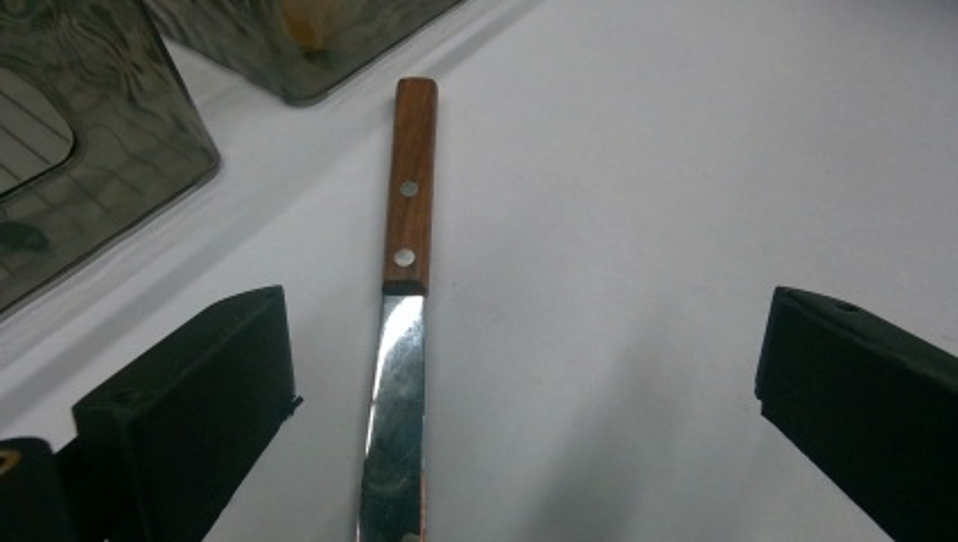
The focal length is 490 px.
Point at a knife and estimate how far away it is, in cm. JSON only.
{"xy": [394, 479], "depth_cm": 11.6}
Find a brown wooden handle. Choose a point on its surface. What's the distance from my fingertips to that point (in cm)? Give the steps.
Where the fingertips would meet: at (523, 299), depth ~ 11.2 cm
Brown wooden handle: at (416, 95), depth ~ 18.7 cm
Forward = object depth - fingertip depth = 18.7 - 11.2 = 7.5 cm
Right of the fingertips ~ -3.4 cm
Down from the fingertips ~ -7.4 cm
Total distance = sqrt(forward**2 + right**2 + down**2) = sqrt(7.5**2 + (-3.4)**2 + (-7.4)**2) = 11.1 cm
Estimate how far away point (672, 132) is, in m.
0.20
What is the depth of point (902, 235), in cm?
16.7
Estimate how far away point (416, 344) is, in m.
0.14
